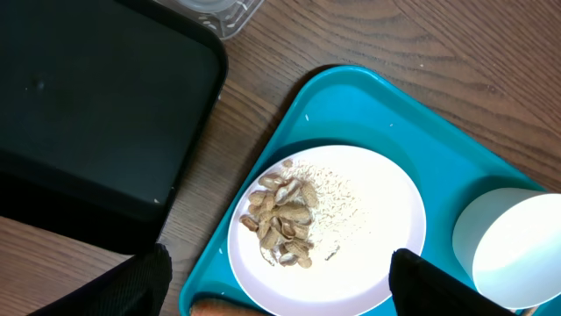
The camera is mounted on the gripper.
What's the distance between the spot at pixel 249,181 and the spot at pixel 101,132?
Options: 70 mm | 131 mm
131 mm
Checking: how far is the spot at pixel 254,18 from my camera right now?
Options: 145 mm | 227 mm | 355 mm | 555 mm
227 mm
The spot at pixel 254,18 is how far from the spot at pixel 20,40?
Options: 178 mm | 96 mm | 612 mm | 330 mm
178 mm
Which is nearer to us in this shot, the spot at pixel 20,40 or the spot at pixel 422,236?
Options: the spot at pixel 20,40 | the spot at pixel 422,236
the spot at pixel 20,40
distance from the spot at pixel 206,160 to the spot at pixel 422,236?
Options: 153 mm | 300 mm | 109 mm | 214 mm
214 mm
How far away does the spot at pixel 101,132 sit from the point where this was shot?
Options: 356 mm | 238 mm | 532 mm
238 mm
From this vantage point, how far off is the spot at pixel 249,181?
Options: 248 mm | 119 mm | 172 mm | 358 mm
248 mm
